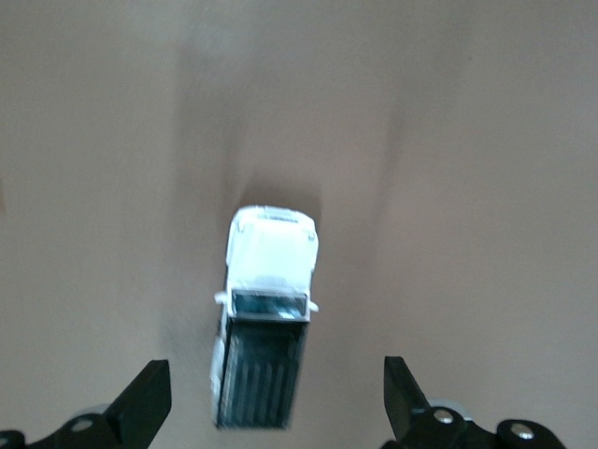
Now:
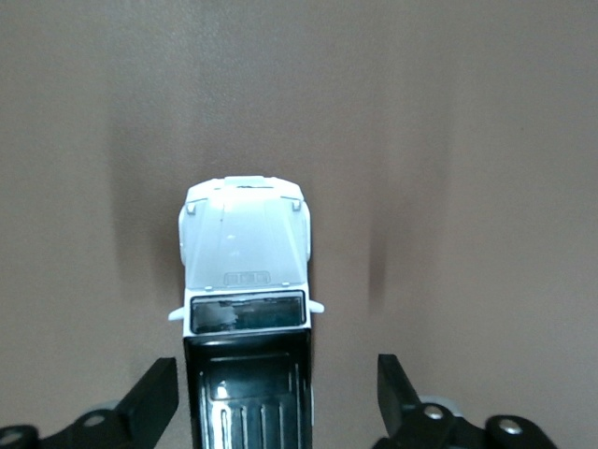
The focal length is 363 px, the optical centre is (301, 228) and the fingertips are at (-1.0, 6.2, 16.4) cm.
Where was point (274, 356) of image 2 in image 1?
[282, 334]
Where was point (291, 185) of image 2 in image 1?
[308, 220]
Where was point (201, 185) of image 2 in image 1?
[246, 210]
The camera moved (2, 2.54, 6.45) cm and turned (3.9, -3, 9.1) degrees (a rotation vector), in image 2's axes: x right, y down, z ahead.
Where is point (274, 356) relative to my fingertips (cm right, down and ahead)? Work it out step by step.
Same point in image 1: (282, 334)
Lens distortion: small
Without the rotation = (282, 334) rotated by (-3.9, 3, -9.1) degrees = (320, 361)
Shift in x = 320 - 274 = 46 px
Pixels from centre = 320 - 301 = 19 px
Depth = (focal length × move right - pixels from centre × move ahead) / shift = (363 × 2 - 19 × 6.45) / 46 = (726 - 122.55) / 46 = 603.45 / 46 = 13.1 cm
Right of the camera = (x - centre x) × depth / focal length = (274 - 301) × 13.1 / 363 = -1.0 cm
Down from the camera = (y - centre y) × depth / focal length = (356 - 228) × 13.1 / 363 = 4.6 cm
From the fingertips = (right, down, depth) - fingertips = (-1.0, 4.6, 13.1) - (-1.0, 6.2, 16.4) = (0.0, -1.6, -3.3) cm
Is that point where the fingertips would close? no
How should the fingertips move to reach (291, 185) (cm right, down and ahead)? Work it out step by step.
Same point in image 1: (308, 220)
Lens distortion: small
Without the rotation = (308, 220) rotated by (-3.9, 3, -9.1) degrees = (328, 242)
Shift in y = 242 - 185 = 57 px
Pixels from centre = 242 - 228 = 14 px
Depth = (focal length × move down - pixels from centre × move ahead) / shift = (363 × 2.54 - 14 × 6.45) / 57 = (922.02 - 90.3) / 57 = 831.72 / 57 = 14.6 cm
Right of the camera = (x - centre x) × depth / focal length = (291 - 301) × 14.6 / 363 = -0.4 cm
Down from the camera = (y - centre y) × depth / focal length = (185 - 228) × 14.6 / 363 = -1.7 cm
From the fingertips = (right, down, depth) - fingertips = (-0.4, -1.7, 14.6) - (-1.0, 6.2, 16.4) = (0.6, -7.9, -1.8) cm
Is that point where the fingertips would close? no
